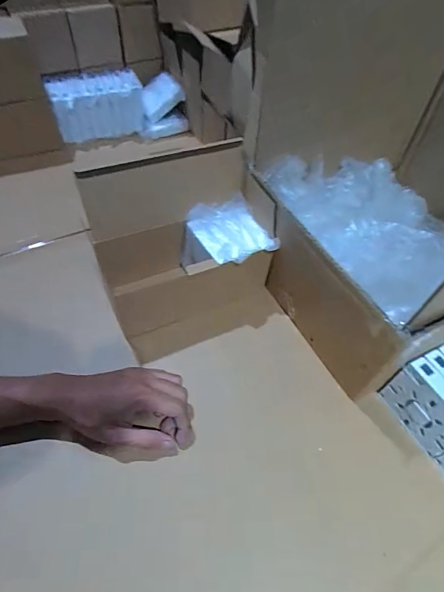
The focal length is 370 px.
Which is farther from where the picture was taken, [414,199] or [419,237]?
[414,199]

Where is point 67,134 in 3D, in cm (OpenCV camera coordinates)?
(-30.1, -31.5, 71.5)

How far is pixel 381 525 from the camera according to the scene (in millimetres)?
380

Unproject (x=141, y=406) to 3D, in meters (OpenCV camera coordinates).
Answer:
(-0.083, 0.114, 0.376)

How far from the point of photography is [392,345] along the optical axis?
351 mm

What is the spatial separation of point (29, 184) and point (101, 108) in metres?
0.20

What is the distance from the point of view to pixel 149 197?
1.474 ft

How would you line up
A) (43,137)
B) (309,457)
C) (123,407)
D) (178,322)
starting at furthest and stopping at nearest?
(43,137), (178,322), (309,457), (123,407)

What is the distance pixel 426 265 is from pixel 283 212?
0.18m

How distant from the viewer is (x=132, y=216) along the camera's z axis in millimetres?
463

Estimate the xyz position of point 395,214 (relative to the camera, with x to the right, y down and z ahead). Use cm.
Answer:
(24.4, -11.5, 51.5)

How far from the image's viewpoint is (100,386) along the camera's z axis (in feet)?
1.27

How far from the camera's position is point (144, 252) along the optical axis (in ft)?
1.84

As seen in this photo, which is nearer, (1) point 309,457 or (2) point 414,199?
(1) point 309,457

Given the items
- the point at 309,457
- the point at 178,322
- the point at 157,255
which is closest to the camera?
the point at 309,457

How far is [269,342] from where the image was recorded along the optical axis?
49.7 cm

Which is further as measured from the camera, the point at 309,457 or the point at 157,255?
the point at 157,255

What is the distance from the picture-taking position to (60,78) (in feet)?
2.21

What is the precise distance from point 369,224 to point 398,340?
0.18 m

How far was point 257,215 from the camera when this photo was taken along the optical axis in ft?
1.59

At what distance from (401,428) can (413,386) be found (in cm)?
6.7

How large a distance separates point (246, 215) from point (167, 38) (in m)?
0.44

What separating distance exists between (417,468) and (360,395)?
95 millimetres
